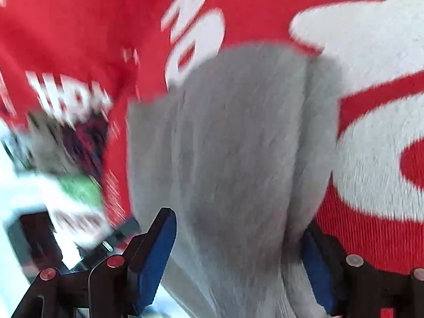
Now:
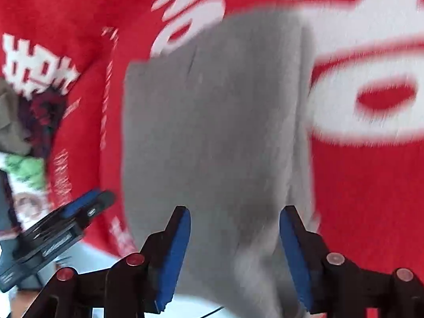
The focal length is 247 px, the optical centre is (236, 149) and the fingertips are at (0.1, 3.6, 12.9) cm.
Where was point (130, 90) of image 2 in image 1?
[130, 131]
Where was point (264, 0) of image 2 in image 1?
[266, 6]
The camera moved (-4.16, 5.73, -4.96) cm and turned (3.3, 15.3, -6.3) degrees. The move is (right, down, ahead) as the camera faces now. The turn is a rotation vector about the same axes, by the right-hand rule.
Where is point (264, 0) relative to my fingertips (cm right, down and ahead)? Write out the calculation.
Match in image 1: (266, 6)
Lens distortion: large, but it mostly cancels out here
With the camera's turn undone = (266, 6) rotated by (-3.3, -15.3, 6.3) degrees = (214, 25)
Parallax in x = 214 − 264 = -50 px
Pixels from centre = 214 − 236 = -22 px
Depth = (focal length × move right − pixels from centre × move ahead) / parallax = (247 × (-4.16) − (-22) × (-4.96)) / (-50) = (-1027.52 − 109.12) / (-50) = -1136.64 / (-50) = 22.7 cm
Right of the camera ≈ 3.1 cm
Down from the camera ≈ -16.0 cm
Offset = (right, down, depth) − fingertips = (3.1, -16.0, 22.7) − (0.1, 3.6, 12.9) = (3.0, -19.6, 9.8) cm
Would closing now pinch that exact spot? no
